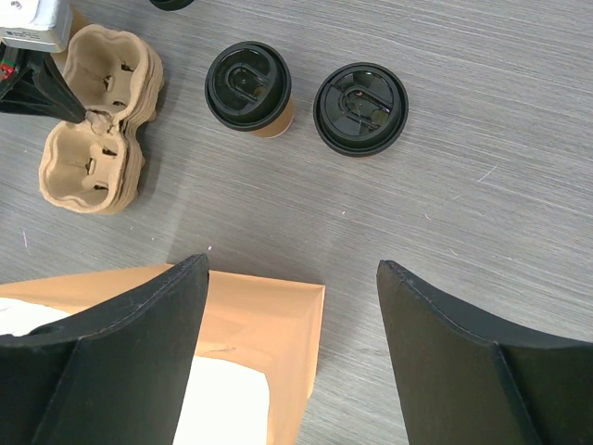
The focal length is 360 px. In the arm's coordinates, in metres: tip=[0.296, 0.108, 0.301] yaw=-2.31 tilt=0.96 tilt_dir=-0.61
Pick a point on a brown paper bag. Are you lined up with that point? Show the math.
Brown paper bag: pixel (269, 337)
Spot straight below the gripper: (338, 255)
Offset right in the image: about -0.025 m
Offset up in the image: about -0.045 m
Image right, in the arm's axes = (cos(yaw), sin(yaw)) = (cos(-2.31), sin(-2.31)) = (-0.674, -0.739)
Image up, in the arm's axes = (-sin(yaw), cos(yaw)) = (0.739, -0.674)
Move = offset right * image right + offset up * image up = -0.025 * (-0.674, -0.739) + (-0.045) * (0.739, -0.674) = (-0.016, 0.049) m
Target = tip + move = (0.296, 0.108) + (-0.016, 0.049) = (0.280, 0.157) m
Length of the move = sqrt((-0.016)^2 + 0.049^2) = 0.052 m
Lined up (within 0.02 m)? 0.052 >= 0.02, so no
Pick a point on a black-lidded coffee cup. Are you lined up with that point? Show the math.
Black-lidded coffee cup: pixel (247, 79)
Spot straight below the gripper: (338, 255)
Offset right in the image: about -0.081 m
Offset up in the image: about 0.172 m
Image right, in the arm's axes = (cos(yaw), sin(yaw)) = (cos(-2.31), sin(-2.31)) = (-0.674, -0.739)
Image up, in the arm's axes = (-sin(yaw), cos(yaw)) = (0.739, -0.674)
Move = offset right * image right + offset up * image up = -0.081 * (-0.674, -0.739) + 0.172 * (0.739, -0.674) = (0.182, -0.056) m
Target = tip + move = (0.296, 0.108) + (0.182, -0.056) = (0.478, 0.052) m
Length of the move = sqrt(0.182^2 + (-0.056)^2) = 0.190 m
Lined up (within 0.02 m)? 0.190 >= 0.02, so no
